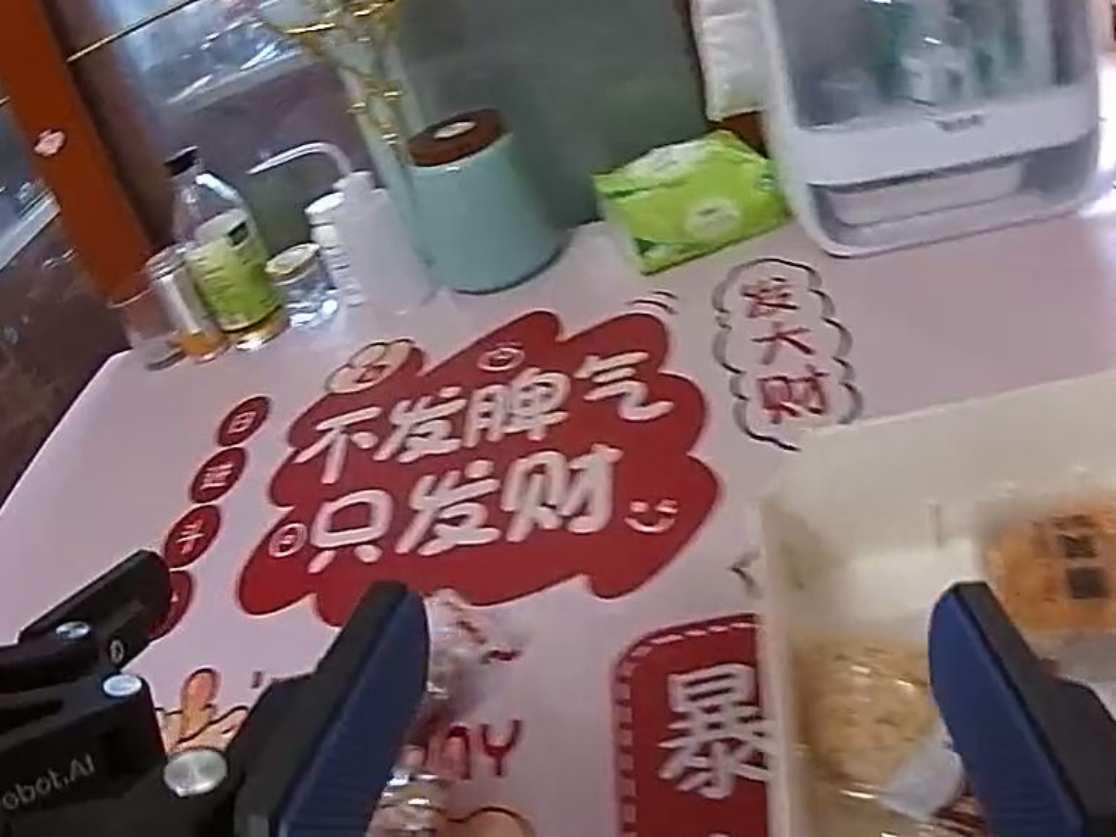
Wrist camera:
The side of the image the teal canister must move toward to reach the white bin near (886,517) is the right.
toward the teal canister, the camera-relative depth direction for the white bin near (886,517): farther
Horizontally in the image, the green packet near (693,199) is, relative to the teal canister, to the right.
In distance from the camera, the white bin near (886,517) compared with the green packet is closer.
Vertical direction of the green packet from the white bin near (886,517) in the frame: up
